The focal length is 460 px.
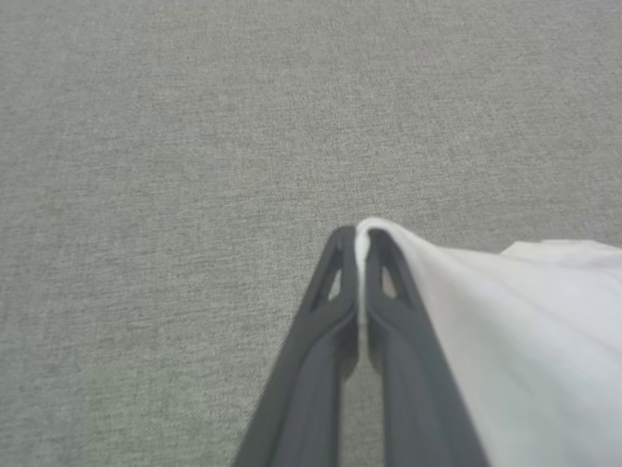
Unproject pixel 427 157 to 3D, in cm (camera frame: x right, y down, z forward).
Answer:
(5.4, -3.6, 20.5)

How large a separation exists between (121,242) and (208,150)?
55 mm

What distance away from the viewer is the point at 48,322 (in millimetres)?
181

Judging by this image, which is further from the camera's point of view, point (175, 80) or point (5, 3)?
point (5, 3)

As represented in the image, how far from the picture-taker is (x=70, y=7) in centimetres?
30.7

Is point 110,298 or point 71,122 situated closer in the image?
point 110,298

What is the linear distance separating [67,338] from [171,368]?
4.1cm

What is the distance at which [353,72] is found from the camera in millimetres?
243

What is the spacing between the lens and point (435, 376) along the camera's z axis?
66mm

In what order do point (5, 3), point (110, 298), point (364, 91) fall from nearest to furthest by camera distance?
point (110, 298), point (364, 91), point (5, 3)

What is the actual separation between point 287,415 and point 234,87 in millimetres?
209

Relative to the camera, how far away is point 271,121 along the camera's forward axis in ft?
0.74

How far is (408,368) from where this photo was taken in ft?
0.22

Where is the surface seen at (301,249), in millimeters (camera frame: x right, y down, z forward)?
(-3, 6, 187)

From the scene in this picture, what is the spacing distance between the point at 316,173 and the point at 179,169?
0.06m

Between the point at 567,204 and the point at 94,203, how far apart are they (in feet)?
0.68

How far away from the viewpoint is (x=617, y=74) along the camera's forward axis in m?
0.23

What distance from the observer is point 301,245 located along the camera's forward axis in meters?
0.19

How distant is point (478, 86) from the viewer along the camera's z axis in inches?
9.01

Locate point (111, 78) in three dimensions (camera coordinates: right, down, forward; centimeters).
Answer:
(-10.6, -8.4, 25.5)

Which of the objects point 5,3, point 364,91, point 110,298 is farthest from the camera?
point 5,3

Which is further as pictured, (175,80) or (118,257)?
(175,80)

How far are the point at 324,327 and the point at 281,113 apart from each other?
0.563ft
